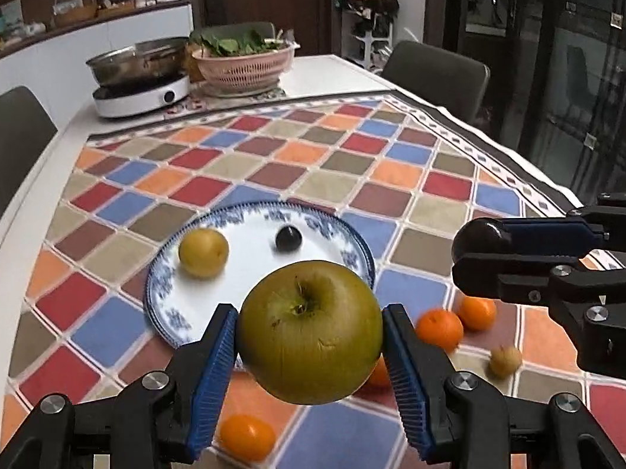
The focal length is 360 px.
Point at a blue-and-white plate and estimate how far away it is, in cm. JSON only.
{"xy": [180, 302], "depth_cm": 31.0}
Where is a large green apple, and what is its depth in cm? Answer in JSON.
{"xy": [308, 336], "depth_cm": 9.7}
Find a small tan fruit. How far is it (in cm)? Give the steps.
Position in the image: (203, 248)
Opposite edges: (178, 253), (228, 253)
Span in pixels = 228 - 178 = 50 px
Actual span ~ 4.7 cm
Depth = focal length * actual span / span in pixels = 360 * 4.7 / 50 = 33.8 cm
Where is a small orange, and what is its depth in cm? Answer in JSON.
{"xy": [249, 438], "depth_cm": 19.5}
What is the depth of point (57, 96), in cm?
155.9
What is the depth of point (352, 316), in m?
0.101
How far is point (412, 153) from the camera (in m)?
0.560
